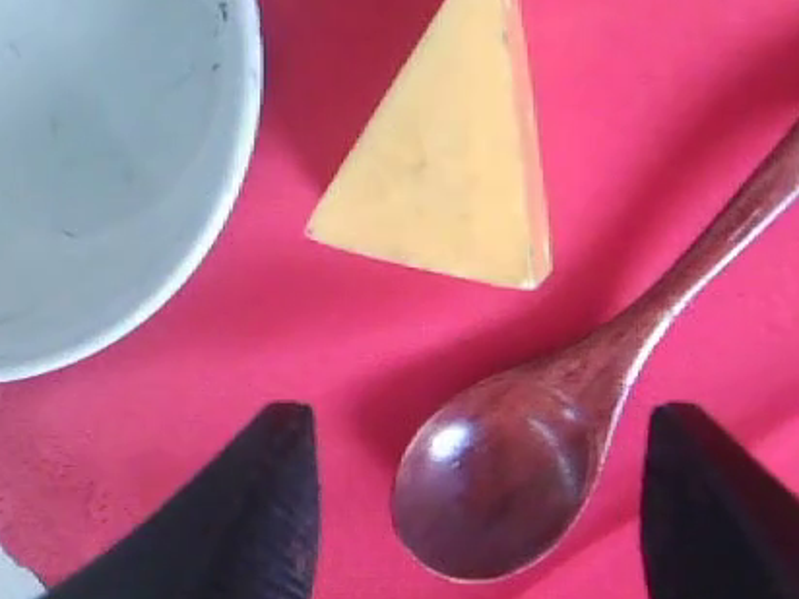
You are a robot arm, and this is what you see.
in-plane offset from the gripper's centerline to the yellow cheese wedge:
left by 0.9 cm / up by 1.0 cm
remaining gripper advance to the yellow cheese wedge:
8.0 cm
